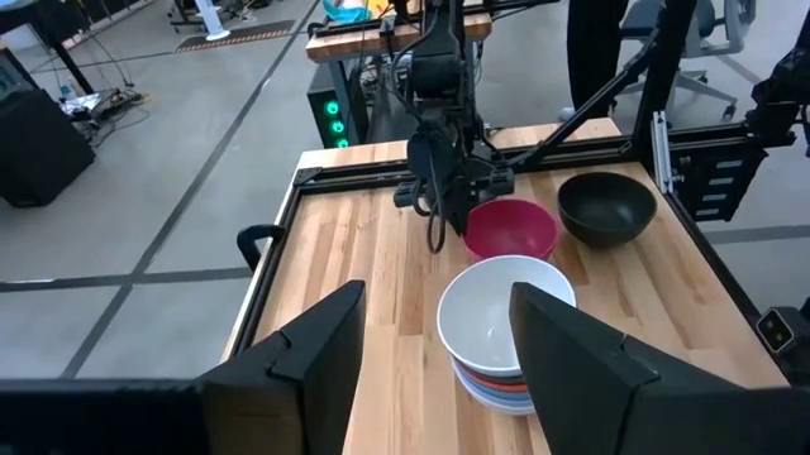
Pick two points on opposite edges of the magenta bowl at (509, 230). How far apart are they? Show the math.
Real size ≈ 14.6 cm
Edges: (466, 226), (558, 228)
Size in the image = √((558 - 466)² + (228 - 226)²) = 92 px
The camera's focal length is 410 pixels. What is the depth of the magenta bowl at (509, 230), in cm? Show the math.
Depth = focal length × real size / size in the image = 410 × 14.6 / 92 = 65.1 cm
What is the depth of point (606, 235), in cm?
63.1
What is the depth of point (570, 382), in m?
0.077
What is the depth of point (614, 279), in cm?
64.2
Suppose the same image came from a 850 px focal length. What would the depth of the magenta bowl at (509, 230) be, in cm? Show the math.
Depth = focal length × real size / size in the image = 850 × 14.6 / 92 = 134.9 cm
